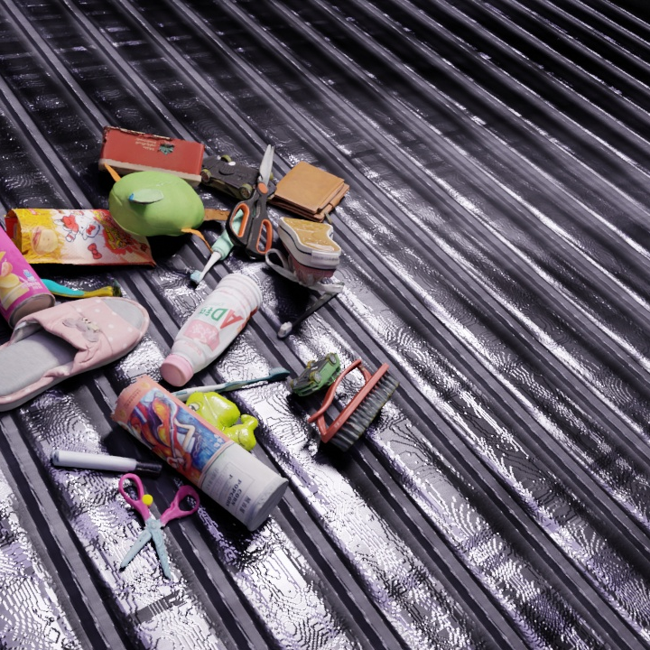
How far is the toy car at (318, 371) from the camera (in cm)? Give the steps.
Edges: (290, 387), (341, 363)
Actual size across the line of sight ≈ 7.6 cm
Apparent size = √((341 - 290)² + (387 - 363)²) = 56 px
Focal length ≈ 830 px
Distance from the camera = focal length · actual size / apparent size = 830 · 7.6 / 56 = 112.6 cm
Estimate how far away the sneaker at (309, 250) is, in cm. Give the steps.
Edges: (265, 255), (341, 255)
Actual size across the line of sight ≈ 11.5 cm
Apparent size = 341 - 265 = 76 px
Distance from the camera = focal length · actual size / apparent size = 830 · 11.5 / 76 = 125.6 cm
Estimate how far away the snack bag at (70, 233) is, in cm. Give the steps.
Edges: (10, 236), (146, 239)
Actual size across the line of sight ≈ 20.0 cm
Apparent size = √((146 - 10)² + (239 - 236)²) = 136 px
Distance from the camera = focal length · actual size / apparent size = 830 · 20.0 / 136 = 122.1 cm
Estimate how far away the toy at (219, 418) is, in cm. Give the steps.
Edges: (189, 394), (256, 442)
Actual size across the line of sight ≈ 10.2 cm
Apparent size = √((256 - 189)² + (442 - 394)²) = 82 px
Distance from the camera = focal length · actual size / apparent size = 830 · 10.2 / 82 = 103.2 cm
